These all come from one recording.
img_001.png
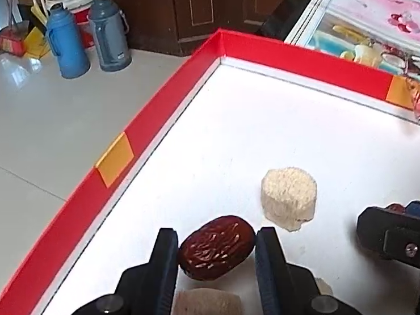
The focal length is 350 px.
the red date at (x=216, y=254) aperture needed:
19 millimetres
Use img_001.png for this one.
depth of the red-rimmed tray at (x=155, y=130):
194 millimetres
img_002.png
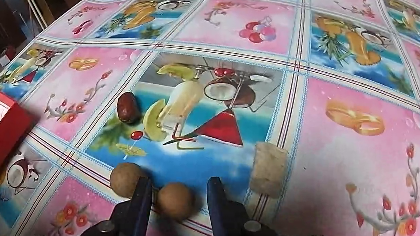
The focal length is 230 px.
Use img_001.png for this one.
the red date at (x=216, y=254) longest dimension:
28 millimetres
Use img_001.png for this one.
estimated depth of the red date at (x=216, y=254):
113 millimetres
